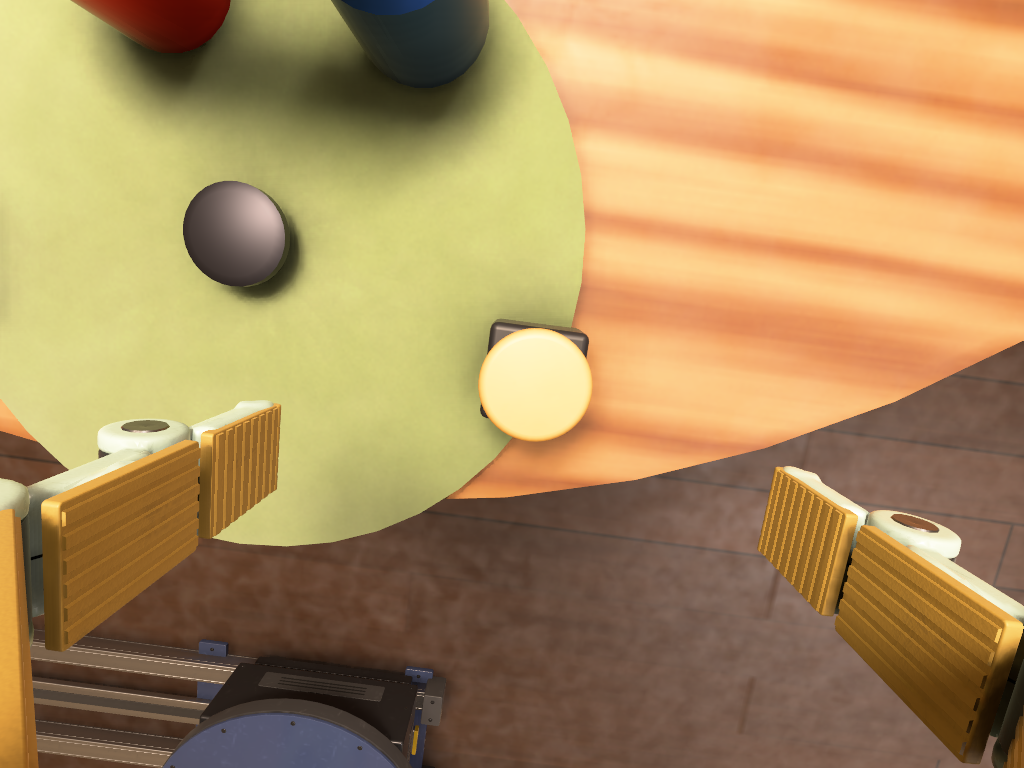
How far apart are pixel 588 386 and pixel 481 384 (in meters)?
0.048

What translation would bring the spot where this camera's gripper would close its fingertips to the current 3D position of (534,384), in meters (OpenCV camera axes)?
(0.006, -0.033, 0.046)

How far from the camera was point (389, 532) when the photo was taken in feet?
3.700

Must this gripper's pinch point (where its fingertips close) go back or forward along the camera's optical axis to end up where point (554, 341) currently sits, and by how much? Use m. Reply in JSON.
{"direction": "forward", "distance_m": 0.042}

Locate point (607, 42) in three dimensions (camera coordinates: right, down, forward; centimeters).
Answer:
(5.0, -17.7, 28.3)

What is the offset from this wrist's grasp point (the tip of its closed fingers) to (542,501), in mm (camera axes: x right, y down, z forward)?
(58, 206, 913)

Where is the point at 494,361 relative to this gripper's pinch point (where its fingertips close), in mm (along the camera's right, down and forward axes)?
(-12, -44, 44)

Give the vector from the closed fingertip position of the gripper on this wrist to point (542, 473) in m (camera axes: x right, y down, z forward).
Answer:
(0.014, 0.020, 0.126)

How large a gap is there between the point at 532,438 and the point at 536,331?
49mm

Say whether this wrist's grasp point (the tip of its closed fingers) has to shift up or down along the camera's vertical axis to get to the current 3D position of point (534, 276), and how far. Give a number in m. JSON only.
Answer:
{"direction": "up", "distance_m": 0.092}

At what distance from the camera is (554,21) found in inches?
11.07

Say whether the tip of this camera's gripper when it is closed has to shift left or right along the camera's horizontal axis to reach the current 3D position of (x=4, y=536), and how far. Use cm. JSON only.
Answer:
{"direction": "left", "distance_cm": 8.8}

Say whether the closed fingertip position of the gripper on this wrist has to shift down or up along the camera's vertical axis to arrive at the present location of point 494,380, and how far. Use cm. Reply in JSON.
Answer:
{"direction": "up", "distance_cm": 3.5}

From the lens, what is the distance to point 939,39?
280 millimetres

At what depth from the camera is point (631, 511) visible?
111.1cm

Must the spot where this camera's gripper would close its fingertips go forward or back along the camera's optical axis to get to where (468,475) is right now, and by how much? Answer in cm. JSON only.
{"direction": "forward", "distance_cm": 12.0}

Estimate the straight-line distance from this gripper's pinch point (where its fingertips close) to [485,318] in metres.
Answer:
0.125

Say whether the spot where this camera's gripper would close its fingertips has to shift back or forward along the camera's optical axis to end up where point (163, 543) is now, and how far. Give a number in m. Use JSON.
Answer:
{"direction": "back", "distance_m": 0.062}

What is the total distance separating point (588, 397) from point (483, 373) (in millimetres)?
48

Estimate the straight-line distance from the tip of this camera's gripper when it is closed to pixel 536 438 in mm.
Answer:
52
